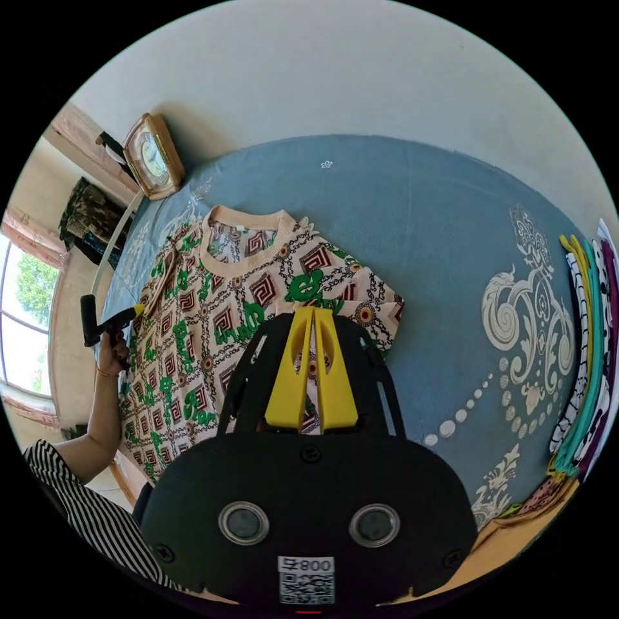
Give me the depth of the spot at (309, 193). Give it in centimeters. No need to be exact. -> I'd estimate 29 centimeters.
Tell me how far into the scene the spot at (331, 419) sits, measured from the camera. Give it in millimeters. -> 59 millimeters, roughly.
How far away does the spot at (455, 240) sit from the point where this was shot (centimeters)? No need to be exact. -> It's about 20 centimeters away.
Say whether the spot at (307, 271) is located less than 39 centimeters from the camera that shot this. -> Yes
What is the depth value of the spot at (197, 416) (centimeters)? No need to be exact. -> 27 centimeters, roughly.
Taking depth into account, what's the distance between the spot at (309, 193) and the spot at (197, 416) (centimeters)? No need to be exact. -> It's about 47 centimeters.
